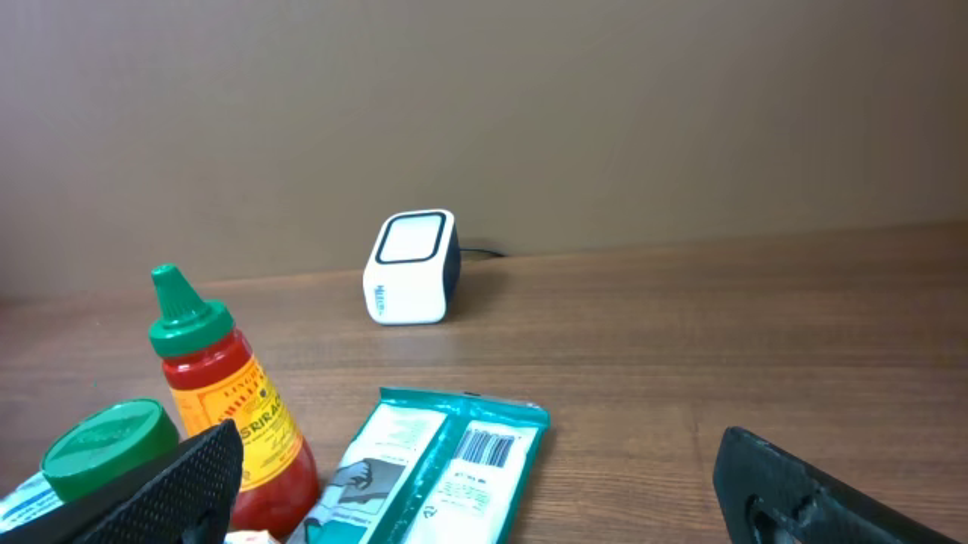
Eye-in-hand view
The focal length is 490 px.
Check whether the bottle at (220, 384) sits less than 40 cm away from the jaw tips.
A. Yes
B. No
A
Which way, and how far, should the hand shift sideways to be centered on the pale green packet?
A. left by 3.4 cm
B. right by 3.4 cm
A
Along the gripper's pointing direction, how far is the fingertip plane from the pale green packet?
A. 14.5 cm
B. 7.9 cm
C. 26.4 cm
A
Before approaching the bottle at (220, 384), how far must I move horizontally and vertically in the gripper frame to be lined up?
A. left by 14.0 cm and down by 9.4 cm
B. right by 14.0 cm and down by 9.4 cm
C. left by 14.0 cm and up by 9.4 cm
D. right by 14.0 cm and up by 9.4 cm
A
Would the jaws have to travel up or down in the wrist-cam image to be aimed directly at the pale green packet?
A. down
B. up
A
